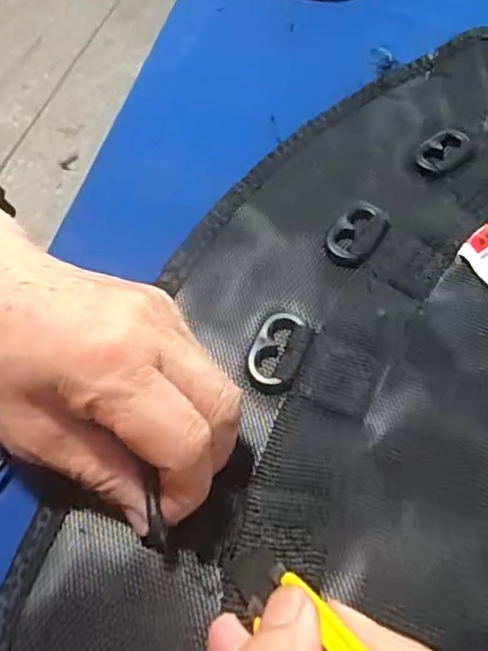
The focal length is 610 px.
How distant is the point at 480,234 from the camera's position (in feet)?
1.085

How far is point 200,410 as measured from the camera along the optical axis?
0.242 meters

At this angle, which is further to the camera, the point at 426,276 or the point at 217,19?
the point at 217,19

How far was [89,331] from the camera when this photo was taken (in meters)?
0.227

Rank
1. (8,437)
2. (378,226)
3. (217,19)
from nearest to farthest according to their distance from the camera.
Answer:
(8,437), (378,226), (217,19)

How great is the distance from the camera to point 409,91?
38.0 cm

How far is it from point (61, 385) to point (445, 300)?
0.193 m

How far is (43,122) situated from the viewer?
1322 millimetres

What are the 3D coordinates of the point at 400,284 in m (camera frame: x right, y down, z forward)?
(0.083, -0.023, 0.317)

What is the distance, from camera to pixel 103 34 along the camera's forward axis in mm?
1449

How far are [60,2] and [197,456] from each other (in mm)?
1653

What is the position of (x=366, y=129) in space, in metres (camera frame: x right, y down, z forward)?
(0.078, -0.124, 0.365)

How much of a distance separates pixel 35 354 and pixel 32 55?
149.6 centimetres

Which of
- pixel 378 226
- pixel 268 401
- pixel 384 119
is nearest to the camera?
pixel 268 401

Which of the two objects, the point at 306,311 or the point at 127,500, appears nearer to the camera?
the point at 127,500

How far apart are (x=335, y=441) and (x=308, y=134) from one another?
0.190m

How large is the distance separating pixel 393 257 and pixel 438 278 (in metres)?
0.026

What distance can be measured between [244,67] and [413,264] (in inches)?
7.49

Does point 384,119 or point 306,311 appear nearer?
point 306,311

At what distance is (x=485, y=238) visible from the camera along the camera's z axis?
331 mm

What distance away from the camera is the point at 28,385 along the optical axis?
233 millimetres

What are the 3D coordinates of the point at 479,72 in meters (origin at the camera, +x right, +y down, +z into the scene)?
(0.163, -0.174, 0.387)

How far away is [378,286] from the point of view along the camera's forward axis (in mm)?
316
